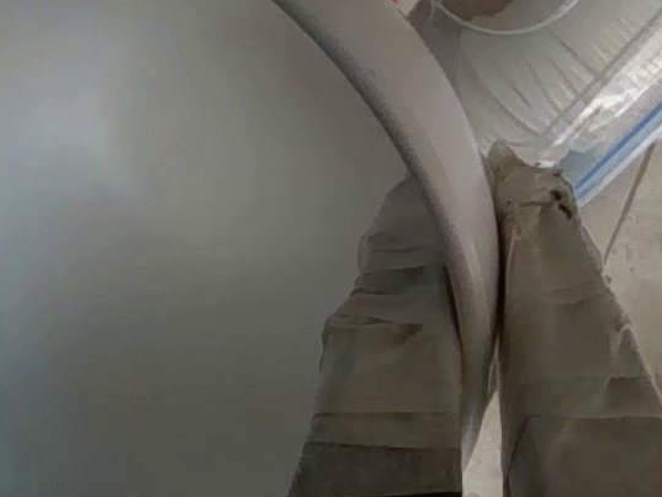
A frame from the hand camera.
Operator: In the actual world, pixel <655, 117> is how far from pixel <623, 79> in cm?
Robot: 2.2 cm.
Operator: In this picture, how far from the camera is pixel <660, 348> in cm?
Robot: 67.6 cm.
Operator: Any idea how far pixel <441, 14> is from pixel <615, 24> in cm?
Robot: 9.1 cm.
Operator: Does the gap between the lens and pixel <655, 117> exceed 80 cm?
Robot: No.
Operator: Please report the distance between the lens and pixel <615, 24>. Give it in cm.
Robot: 32.0 cm.
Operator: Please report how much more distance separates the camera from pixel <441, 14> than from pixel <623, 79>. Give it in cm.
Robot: 5.5 cm.
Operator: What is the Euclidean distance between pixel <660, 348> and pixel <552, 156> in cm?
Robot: 39.0 cm.
